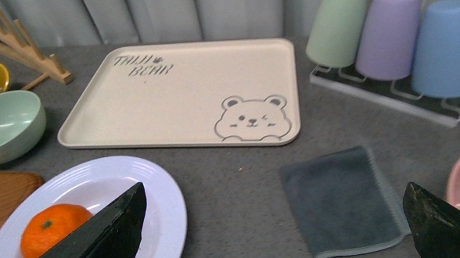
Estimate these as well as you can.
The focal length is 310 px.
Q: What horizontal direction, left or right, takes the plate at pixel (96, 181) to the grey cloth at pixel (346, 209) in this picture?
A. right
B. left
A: A
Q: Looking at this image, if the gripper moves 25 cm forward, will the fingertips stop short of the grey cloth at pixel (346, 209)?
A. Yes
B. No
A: B
